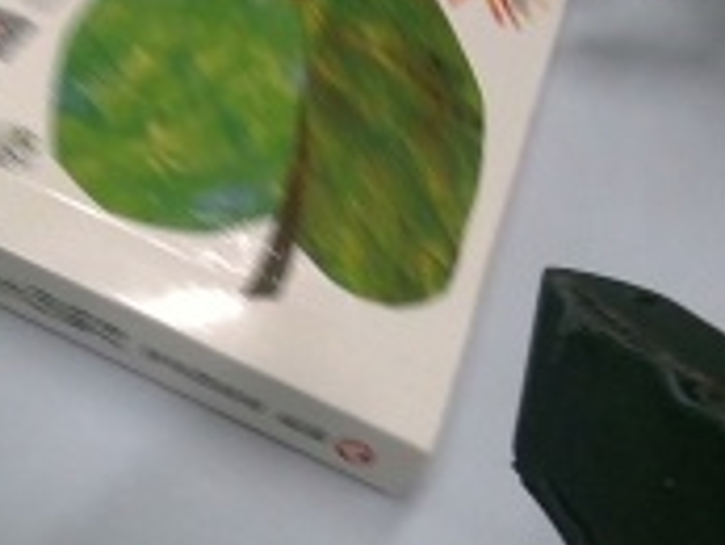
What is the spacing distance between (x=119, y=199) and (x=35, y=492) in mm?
54

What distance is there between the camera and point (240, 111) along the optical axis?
183 mm

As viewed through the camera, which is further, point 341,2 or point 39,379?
point 341,2

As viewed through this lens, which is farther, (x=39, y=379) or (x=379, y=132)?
(x=379, y=132)

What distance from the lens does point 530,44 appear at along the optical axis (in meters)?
0.232

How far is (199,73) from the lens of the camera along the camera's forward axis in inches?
7.34

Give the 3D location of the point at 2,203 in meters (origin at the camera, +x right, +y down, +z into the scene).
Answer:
(-0.061, -0.012, 0.148)

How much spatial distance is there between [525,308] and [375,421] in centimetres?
5.7

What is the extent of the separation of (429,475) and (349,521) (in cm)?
1.8

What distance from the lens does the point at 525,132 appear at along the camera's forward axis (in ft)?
0.696

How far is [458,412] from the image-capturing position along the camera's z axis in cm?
17.5

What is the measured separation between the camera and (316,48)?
0.670 feet

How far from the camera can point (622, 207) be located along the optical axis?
225 millimetres

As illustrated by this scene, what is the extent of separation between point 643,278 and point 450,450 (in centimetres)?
6.8

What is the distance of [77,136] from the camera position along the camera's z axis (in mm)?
164

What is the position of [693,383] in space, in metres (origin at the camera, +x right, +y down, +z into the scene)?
(0.028, 0.010, 0.086)

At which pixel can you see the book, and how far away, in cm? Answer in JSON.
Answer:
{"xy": [215, 106], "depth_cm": 18.2}

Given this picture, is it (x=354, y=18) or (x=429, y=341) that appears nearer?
(x=429, y=341)
